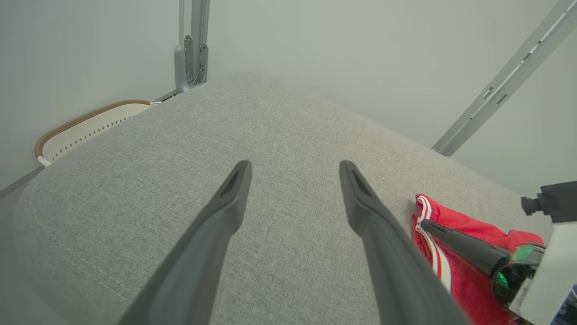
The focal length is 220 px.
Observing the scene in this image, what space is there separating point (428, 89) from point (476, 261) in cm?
62.2

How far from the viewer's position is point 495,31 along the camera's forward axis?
559 mm

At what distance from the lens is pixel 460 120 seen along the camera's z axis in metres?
0.711

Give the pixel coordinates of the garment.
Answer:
(469,294)

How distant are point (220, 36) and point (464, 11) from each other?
787 millimetres

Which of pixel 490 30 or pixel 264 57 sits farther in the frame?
pixel 264 57

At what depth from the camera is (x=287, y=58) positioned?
31.45 inches

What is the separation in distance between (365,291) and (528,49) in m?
0.785

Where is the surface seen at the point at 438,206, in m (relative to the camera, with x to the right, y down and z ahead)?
(0.201, 0.069, 0.289)

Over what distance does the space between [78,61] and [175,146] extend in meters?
0.408

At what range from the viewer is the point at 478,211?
0.347m

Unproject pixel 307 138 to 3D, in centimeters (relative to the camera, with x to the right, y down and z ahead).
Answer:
(3.2, -2.6, 35.9)

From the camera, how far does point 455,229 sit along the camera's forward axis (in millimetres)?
275

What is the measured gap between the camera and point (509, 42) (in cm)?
56.0

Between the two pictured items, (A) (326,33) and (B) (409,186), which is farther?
(A) (326,33)

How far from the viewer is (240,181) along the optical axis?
0.294 ft

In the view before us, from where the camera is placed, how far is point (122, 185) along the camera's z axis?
0.228 metres

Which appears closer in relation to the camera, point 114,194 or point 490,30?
point 114,194
